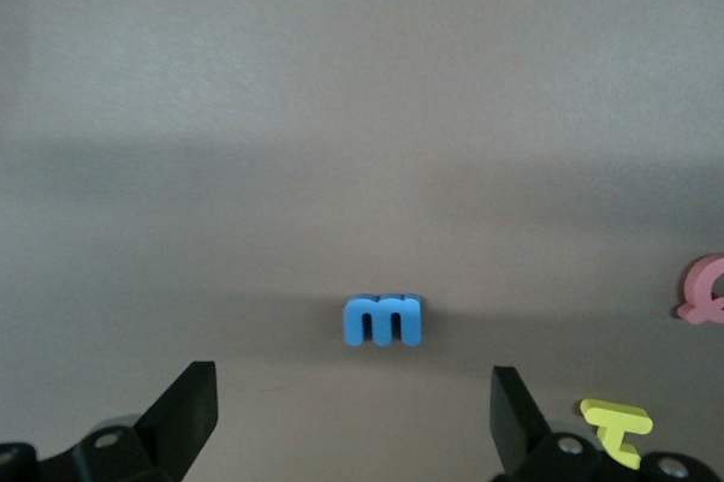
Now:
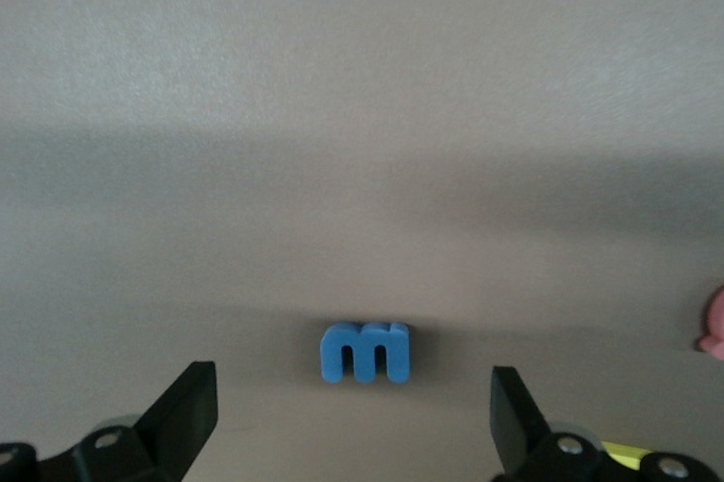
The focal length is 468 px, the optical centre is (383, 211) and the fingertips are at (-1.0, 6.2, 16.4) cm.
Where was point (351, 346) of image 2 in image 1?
[370, 314]
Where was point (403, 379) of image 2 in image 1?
[416, 342]
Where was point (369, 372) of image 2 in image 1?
[386, 336]
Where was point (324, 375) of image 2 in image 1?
[346, 340]
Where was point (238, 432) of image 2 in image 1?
[271, 391]
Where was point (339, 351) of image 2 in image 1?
[360, 318]
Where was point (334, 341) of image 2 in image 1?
[356, 310]
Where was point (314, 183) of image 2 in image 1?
[337, 173]
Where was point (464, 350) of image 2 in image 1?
[470, 319]
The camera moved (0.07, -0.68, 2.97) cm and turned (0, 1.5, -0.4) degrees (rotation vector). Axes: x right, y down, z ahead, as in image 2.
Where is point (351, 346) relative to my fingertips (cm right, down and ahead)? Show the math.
In image 1: (370, 314)
Lens distortion: small
Without the rotation = (370, 314) rotated by (0, -1.5, 0.4) degrees = (357, 314)
Shift in y = 314 - 346 = -32 px
Pixels from centre = 314 - 211 = 103 px
Depth = (focal length × move down - pixels from centre × move ahead) / shift = (468 × (-0.68) - 103 × 2.97) / (-32) = (-318.24 - 305.91) / (-32) = -624.15 / (-32) = 19.5 cm
Right of the camera = (x - centre x) × depth / focal length = (351 - 383) × 19.5 / 468 = -1.3 cm
Down from the camera = (y - centre y) × depth / focal length = (346 - 211) × 19.5 / 468 = 5.6 cm
From the fingertips = (right, down, depth) - fingertips = (-1.3, 5.6, 19.5) - (-1.0, 6.2, 16.4) = (-0.3, -0.6, 3.1) cm
Is that point where the fingertips would close? no
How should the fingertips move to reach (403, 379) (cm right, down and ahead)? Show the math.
In image 1: (416, 342)
Lens distortion: small
Without the rotation = (416, 342) rotated by (0, -1.5, 0.4) degrees = (403, 342)
Shift in y = 342 - 379 = -37 px
Pixels from centre = 342 - 211 = 131 px
Depth = (focal length × move down - pixels from centre × move ahead) / shift = (468 × (-0.68) - 131 × 2.97) / (-37) = (-318.24 - 389.07) / (-37) = -707.31 / (-37) = 19.1 cm
Right of the camera = (x - centre x) × depth / focal length = (403 - 383) × 19.1 / 468 = 0.8 cm
Down from the camera = (y - centre y) × depth / focal length = (379 - 211) × 19.1 / 468 = 6.9 cm
From the fingertips = (right, down, depth) - fingertips = (0.8, 6.9, 19.1) - (-1.0, 6.2, 16.4) = (1.8, 0.7, 2.7) cm
Is that point where the fingertips would close? no
